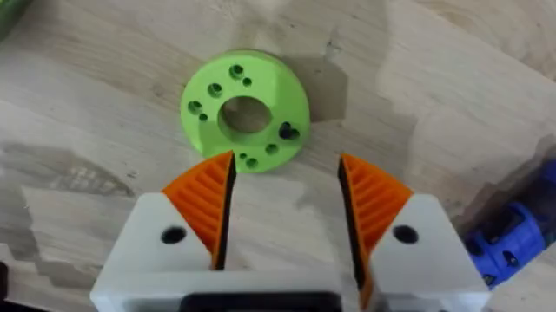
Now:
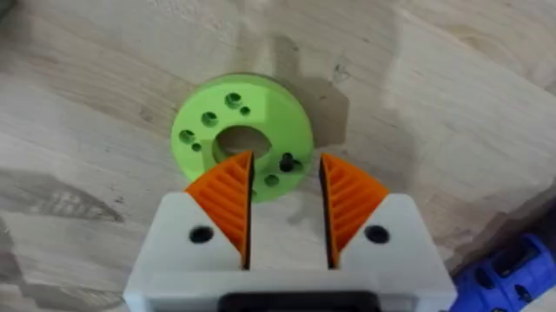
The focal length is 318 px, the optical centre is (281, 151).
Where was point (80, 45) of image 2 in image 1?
[100, 25]
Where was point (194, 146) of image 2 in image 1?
[201, 116]
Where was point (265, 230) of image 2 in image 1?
[267, 204]
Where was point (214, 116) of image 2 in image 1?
[219, 87]
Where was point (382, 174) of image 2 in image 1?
[375, 146]
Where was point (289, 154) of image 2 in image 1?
[288, 123]
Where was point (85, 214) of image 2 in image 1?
[99, 189]
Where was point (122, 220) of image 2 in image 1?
[134, 194]
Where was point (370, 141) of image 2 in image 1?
[362, 114]
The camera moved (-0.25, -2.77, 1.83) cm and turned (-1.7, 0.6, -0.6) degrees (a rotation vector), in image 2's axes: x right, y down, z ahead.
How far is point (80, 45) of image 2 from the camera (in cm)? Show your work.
Same point in image 1: (100, 25)
Lens distortion: small
Corrected for the turn = (100, 25) rotated by (1.7, -0.6, 0.6) degrees = (95, 11)
Parallax in y = 11 - 45 = -34 px
Pixels from centre = 11 - 151 = -140 px
Depth = (focal length * move down - pixels from centre * move ahead) / parallax = (318 * (-2.77) - (-140) * 1.83) / (-34) = (-880.86 - (-256.2)) / (-34) = -624.66 / (-34) = 18.4 cm
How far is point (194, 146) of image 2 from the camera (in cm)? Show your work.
Same point in image 1: (201, 116)
Lens distortion: small
Corrected for the turn = (201, 116) rotated by (1.7, -0.6, 0.6) degrees = (198, 105)
Parallax in y = 105 - 146 = -41 px
Pixels from centre = 105 - 151 = -46 px
Depth = (focal length * move down - pixels from centre * move ahead) / parallax = (318 * (-2.77) - (-46) * 1.83) / (-41) = (-880.86 - (-84.18)) / (-41) = -796.68 / (-41) = 19.4 cm
